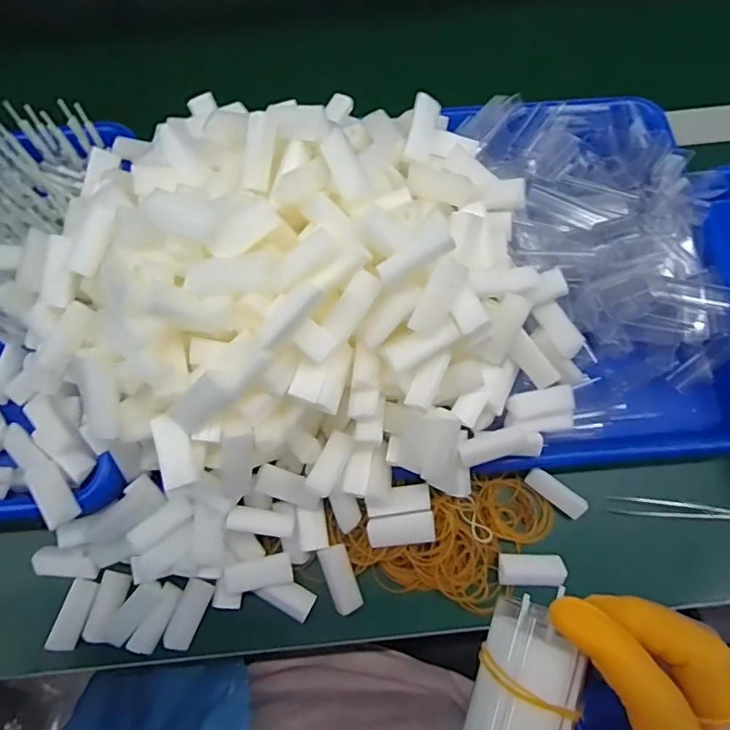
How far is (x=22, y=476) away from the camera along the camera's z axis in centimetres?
36.9

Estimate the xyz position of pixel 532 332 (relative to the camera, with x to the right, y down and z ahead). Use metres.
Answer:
(0.119, -0.023, 0.376)

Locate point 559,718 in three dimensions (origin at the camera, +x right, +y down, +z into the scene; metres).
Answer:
(0.071, 0.130, 0.195)

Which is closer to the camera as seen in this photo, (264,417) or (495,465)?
(264,417)

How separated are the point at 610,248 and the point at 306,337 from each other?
0.241m

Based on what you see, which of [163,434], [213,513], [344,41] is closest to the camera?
[163,434]

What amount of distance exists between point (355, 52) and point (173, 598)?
1619 mm

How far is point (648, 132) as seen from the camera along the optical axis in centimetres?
48.5

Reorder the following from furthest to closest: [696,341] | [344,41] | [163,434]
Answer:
[344,41]
[696,341]
[163,434]

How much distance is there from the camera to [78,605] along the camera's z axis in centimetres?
38.1

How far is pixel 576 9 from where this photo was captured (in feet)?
4.944

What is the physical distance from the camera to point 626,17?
1.490m

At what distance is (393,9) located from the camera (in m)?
1.526

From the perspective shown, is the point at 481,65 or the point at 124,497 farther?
the point at 481,65

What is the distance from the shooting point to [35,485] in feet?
1.190

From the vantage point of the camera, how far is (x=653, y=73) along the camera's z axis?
5.063ft

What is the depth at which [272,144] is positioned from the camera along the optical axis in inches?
13.33

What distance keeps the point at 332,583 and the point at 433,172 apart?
0.302m

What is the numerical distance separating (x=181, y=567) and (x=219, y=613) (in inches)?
1.91

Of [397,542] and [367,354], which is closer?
[367,354]

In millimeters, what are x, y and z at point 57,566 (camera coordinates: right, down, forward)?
(-229, 150, 396)

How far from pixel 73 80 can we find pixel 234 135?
0.979m

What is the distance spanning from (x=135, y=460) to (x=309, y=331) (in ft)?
0.540
